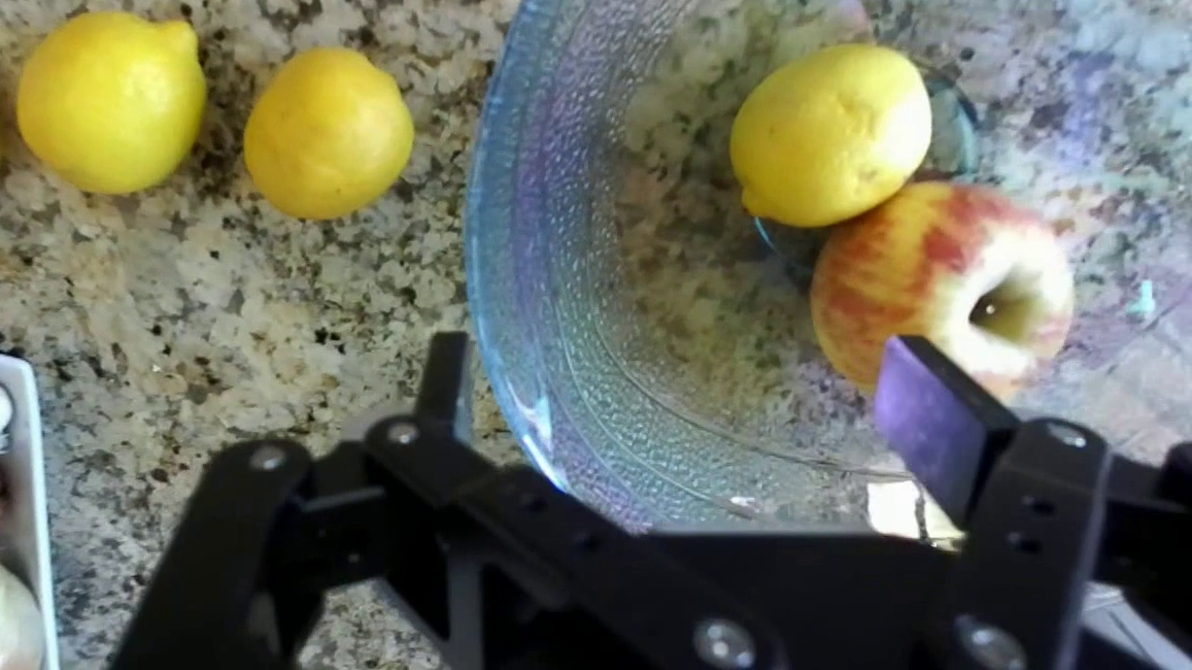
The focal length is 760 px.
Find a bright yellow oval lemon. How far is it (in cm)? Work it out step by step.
Pixel: (831, 134)
Endpoints: (802, 57), (858, 214)
Span in the image = √((858 - 802)² + (214 - 57)²) = 167 px
True span ≈ 5.6 cm
Depth = focal length · true span / span in the image = 760 · 5.6 / 167 = 25.5 cm
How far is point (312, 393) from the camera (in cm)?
35.7
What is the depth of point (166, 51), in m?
0.266
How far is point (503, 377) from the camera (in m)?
0.235
